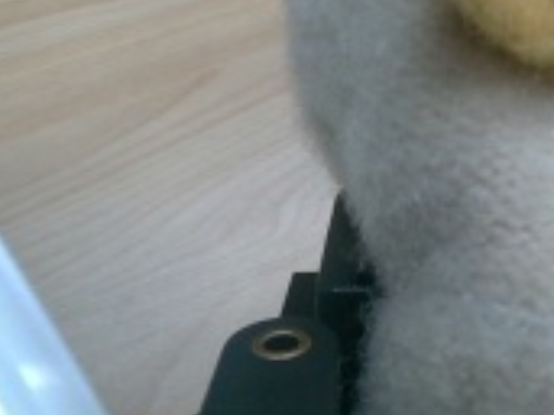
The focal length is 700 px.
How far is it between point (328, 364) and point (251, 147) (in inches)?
8.80

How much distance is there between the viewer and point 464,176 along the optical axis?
63mm

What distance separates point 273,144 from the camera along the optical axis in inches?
11.65

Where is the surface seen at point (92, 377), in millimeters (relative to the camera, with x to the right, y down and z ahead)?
(-57, 55, 237)

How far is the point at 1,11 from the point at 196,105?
89 mm

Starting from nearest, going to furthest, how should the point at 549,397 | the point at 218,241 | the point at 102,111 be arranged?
the point at 549,397
the point at 218,241
the point at 102,111

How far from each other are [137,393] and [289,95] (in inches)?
5.59

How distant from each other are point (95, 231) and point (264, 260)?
0.060m

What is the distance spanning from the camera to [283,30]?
33.2 cm

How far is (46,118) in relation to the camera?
29.2 centimetres

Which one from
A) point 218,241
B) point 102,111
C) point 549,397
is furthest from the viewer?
point 102,111

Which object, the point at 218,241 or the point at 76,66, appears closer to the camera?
the point at 218,241

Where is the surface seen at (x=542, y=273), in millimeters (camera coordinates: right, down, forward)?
(23, 6, 59)

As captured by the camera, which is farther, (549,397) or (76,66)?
(76,66)

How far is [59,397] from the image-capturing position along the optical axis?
233 mm

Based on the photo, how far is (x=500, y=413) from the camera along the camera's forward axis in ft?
0.187

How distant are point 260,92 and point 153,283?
100mm

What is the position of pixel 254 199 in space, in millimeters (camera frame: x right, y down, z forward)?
(-7, -3, 280)

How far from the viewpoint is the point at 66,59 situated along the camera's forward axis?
309 mm

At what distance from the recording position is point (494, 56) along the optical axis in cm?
6.4

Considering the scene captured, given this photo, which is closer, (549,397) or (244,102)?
(549,397)

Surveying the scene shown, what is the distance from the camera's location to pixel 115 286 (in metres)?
0.255

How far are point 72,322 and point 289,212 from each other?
0.283ft
